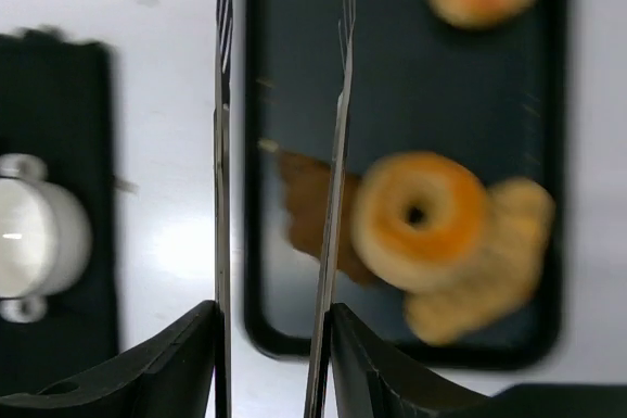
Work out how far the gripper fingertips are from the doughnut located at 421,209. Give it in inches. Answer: 7.3 inches
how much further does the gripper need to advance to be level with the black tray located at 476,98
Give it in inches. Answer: 8.5 inches
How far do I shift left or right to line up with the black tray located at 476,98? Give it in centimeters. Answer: right by 14.5 centimeters
